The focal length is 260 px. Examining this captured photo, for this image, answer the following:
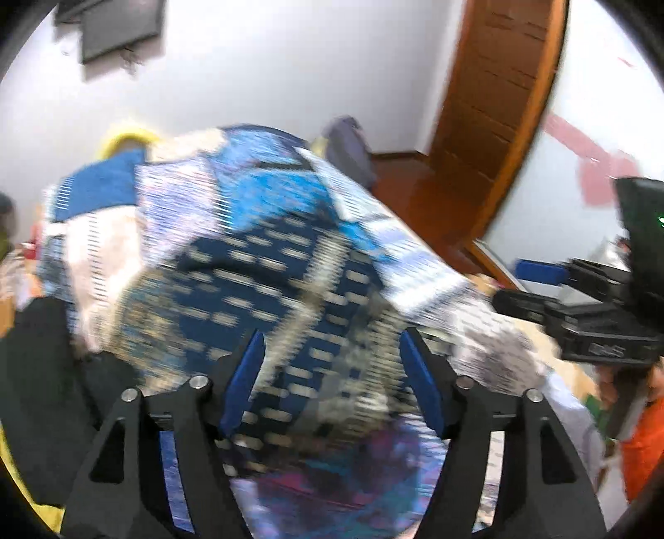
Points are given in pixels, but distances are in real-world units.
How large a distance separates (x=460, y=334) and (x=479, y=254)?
3.400ft

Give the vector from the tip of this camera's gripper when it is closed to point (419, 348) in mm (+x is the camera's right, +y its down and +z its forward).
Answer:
(36, -2, -35)

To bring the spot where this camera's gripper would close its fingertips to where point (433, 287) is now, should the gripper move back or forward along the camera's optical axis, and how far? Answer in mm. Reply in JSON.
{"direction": "forward", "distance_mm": 242}

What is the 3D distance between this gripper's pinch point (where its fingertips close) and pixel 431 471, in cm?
17.6

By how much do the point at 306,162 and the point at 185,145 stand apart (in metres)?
0.313

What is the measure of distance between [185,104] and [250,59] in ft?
1.217

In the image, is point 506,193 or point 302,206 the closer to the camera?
point 302,206

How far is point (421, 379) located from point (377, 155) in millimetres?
1931

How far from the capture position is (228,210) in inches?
15.38

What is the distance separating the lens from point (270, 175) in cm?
44.9

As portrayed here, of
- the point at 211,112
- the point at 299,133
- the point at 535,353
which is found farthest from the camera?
the point at 299,133

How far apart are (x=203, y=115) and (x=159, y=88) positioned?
0.282 meters

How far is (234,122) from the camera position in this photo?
1.070 metres

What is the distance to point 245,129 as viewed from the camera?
0.562 m

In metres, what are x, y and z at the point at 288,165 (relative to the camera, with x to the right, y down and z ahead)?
(-0.091, -0.211, 0.492)

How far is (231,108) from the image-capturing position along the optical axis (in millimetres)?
1002

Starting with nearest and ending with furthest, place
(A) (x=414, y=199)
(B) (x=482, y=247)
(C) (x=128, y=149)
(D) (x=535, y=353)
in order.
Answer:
(D) (x=535, y=353) < (C) (x=128, y=149) < (B) (x=482, y=247) < (A) (x=414, y=199)

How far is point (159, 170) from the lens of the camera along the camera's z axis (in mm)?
435

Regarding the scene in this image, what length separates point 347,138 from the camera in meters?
1.307

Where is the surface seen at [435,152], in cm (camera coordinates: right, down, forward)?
(84.3, -94.1, 180.4)

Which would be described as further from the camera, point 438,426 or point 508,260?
point 508,260

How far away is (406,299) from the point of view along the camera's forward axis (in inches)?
13.68

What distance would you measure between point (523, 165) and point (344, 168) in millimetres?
931

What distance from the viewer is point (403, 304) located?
1.118 ft

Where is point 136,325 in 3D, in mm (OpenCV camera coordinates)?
(-251, 74, 250)

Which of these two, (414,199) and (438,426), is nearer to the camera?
(438,426)

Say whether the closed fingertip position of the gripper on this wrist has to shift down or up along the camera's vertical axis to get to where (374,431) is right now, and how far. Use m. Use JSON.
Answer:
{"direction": "down", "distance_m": 0.111}
